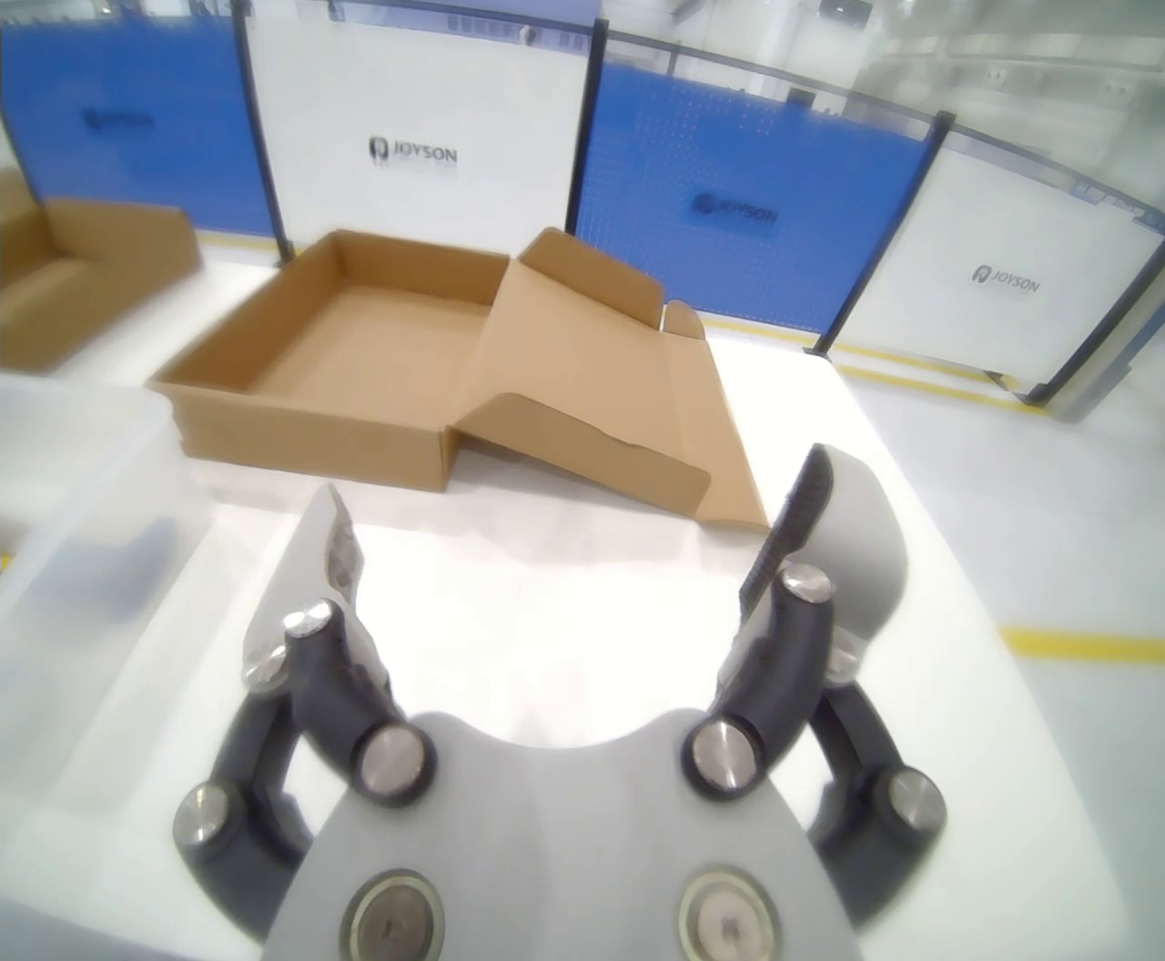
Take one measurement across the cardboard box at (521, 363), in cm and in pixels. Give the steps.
Actual span ≈ 49.0 cm
Endpoints: (217, 328), (720, 386)
Span in the image = √((720 - 217)² + (386 - 328)²) = 506 px
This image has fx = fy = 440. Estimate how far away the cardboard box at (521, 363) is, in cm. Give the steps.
Distance = focal length × actual span / span in the image = 440 × 49.0 / 506 = 42.6 cm
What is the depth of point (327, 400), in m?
0.396
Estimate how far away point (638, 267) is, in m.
2.253
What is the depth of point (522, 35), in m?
1.672
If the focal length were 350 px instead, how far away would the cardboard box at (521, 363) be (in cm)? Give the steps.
Distance = focal length × actual span / span in the image = 350 × 49.0 / 506 = 33.9 cm
